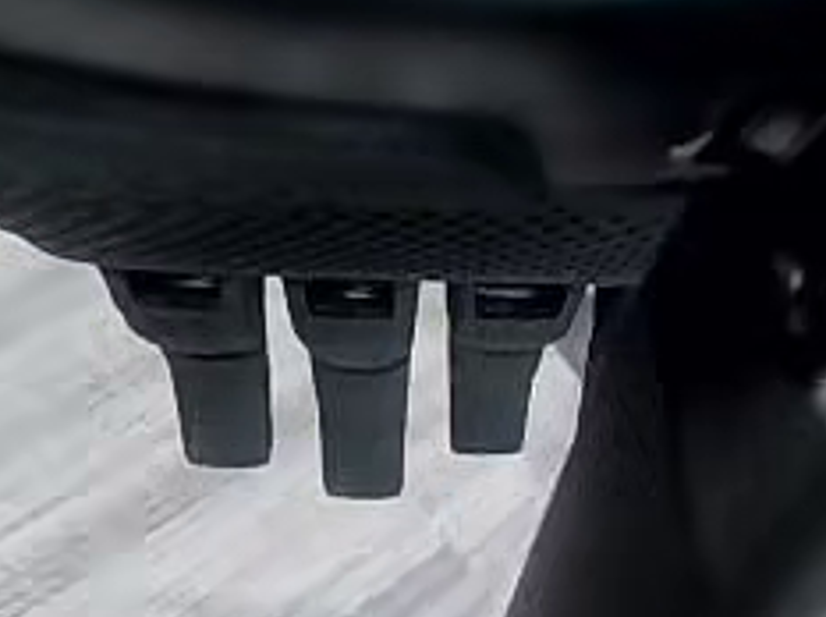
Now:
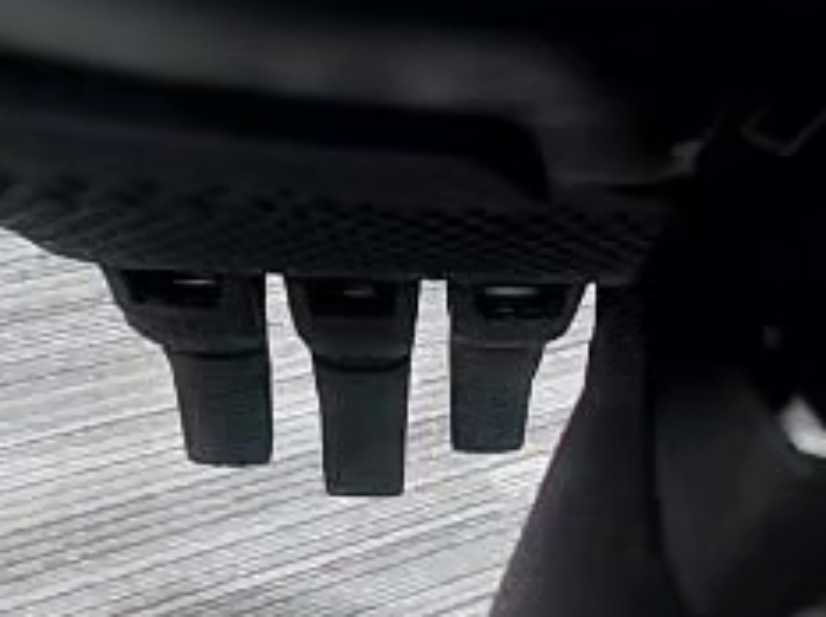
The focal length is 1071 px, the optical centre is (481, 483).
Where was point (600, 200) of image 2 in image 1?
on the gripper
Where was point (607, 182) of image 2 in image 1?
on the gripper
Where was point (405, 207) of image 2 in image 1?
on the gripper
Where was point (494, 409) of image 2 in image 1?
on the gripper
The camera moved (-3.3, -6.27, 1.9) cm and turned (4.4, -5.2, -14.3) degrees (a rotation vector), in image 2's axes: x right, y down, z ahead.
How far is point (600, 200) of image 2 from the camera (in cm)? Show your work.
Same point in image 1: it moves with the camera, so can't triangulate
Estimated depth ≈ 6.5 cm
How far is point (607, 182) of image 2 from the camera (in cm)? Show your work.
Same point in image 1: it moves with the camera, so can't triangulate
Estimated depth ≈ 6.2 cm
